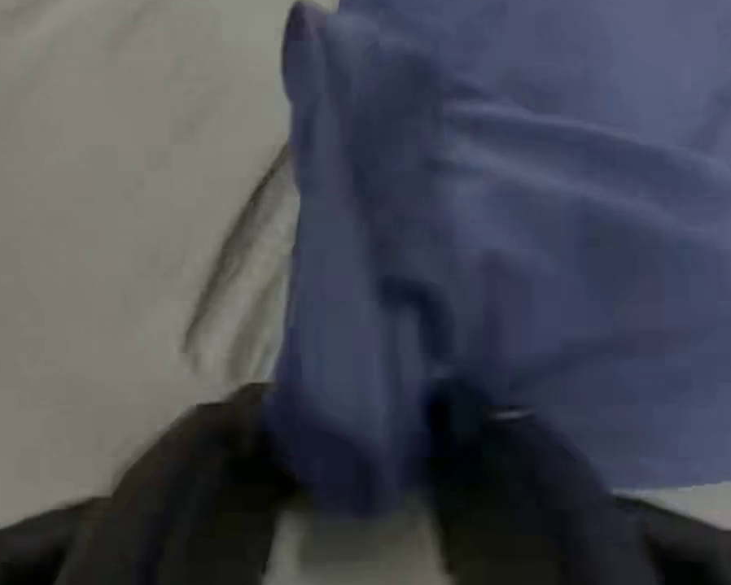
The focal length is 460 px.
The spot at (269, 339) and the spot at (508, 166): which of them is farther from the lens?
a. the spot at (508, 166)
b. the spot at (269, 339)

a

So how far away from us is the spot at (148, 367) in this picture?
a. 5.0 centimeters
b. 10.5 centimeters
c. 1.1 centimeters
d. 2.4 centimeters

b

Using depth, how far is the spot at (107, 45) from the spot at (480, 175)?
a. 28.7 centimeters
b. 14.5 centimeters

b

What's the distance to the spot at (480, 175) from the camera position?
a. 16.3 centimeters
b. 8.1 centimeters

a

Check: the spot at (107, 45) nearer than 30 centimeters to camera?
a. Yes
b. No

a

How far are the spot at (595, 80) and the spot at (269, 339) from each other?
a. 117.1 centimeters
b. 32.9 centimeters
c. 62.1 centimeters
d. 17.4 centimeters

d

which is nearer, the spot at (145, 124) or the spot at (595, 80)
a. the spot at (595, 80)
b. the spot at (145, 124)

b

